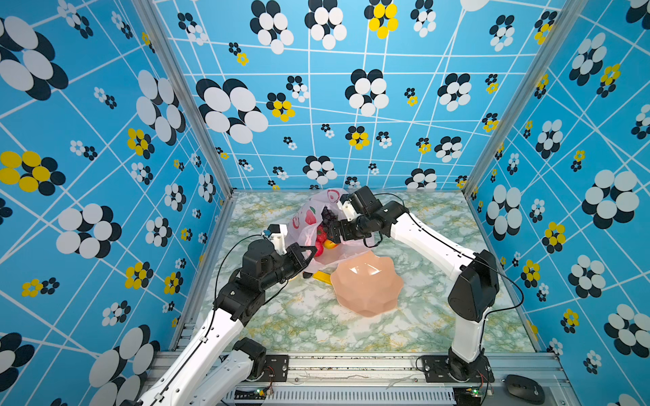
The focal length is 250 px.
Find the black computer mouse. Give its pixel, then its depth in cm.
(514, 382), 71.2 cm
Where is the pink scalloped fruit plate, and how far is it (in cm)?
(369, 284), 92.7 cm
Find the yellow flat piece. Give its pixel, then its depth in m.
(322, 276), 0.937 m
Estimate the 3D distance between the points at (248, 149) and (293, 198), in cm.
29.5
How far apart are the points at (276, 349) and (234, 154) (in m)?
0.806
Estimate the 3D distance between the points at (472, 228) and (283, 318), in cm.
86.4
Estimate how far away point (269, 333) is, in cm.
82.3
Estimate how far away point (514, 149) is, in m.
0.953
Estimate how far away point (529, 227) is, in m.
0.874
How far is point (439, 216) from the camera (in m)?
1.130
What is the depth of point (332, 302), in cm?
88.6
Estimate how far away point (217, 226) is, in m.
1.159
